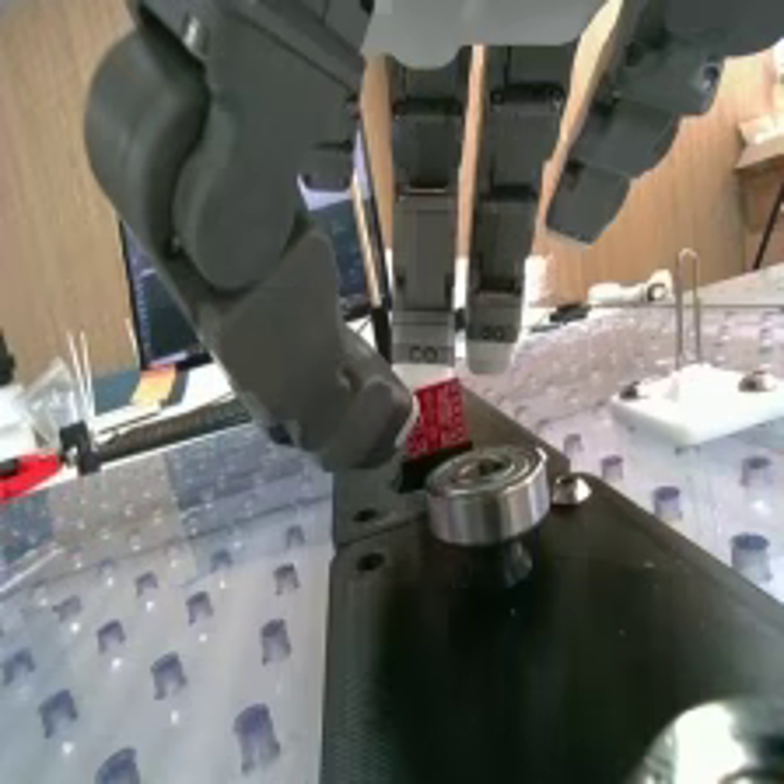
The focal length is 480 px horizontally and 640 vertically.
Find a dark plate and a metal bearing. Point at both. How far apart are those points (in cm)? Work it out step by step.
Dark plate: at (523, 649), depth ≈ 7.5 cm
Metal bearing: at (488, 495), depth ≈ 8.5 cm
Offset in the image plane ≈ 1.7 cm
Depth offset = 8.5 − 7.5 = 1.0 cm
Distance = √(offset in the image plane² + depth offset²) = √(1.7² + 1.0²) = 2.0 cm
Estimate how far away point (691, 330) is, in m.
0.27
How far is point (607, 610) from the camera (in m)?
0.08
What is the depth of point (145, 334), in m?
1.01
